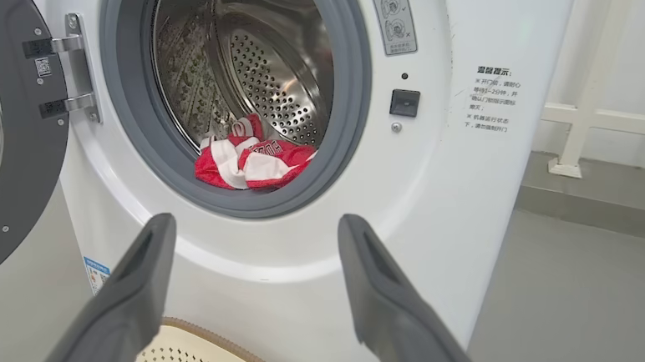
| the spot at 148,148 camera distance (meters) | 0.494 |
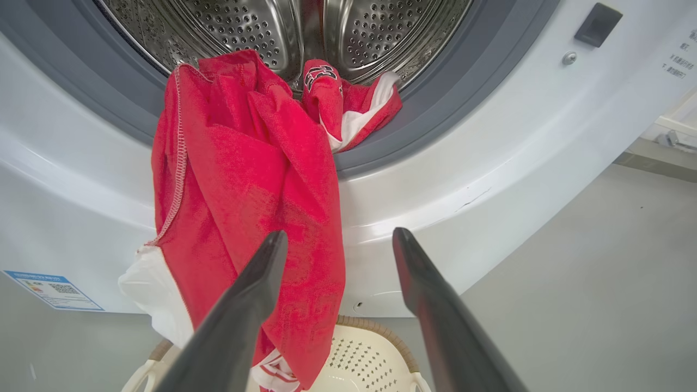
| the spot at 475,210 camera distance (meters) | 0.259 |
